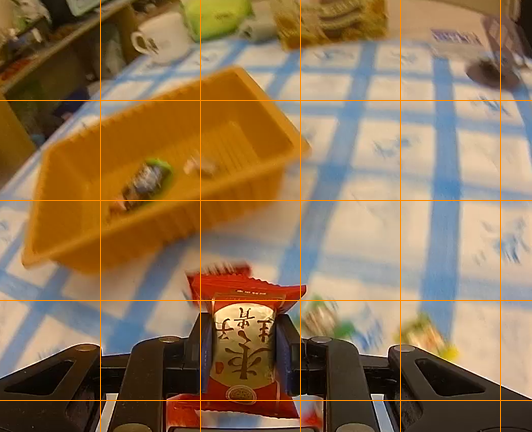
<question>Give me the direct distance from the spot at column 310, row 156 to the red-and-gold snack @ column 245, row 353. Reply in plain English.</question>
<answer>I get 30.9 centimeters.</answer>
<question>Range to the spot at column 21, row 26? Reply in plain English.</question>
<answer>I'd estimate 103.1 centimeters.</answer>
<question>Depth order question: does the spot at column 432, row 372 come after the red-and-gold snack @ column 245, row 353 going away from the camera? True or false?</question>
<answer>False</answer>
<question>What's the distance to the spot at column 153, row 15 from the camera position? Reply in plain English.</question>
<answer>124.9 centimeters, roughly.</answer>
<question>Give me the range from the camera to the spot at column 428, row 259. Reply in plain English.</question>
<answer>29.2 centimeters from the camera.</answer>
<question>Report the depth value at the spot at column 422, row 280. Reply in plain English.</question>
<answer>I'd estimate 28.1 centimeters.</answer>
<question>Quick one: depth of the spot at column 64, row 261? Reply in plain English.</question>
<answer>About 31.1 centimeters.</answer>
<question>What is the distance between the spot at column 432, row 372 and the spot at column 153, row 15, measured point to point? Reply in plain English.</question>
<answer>Estimated: 148.7 centimeters.</answer>
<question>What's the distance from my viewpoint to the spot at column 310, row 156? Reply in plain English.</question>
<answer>Close to 40.5 centimeters.</answer>
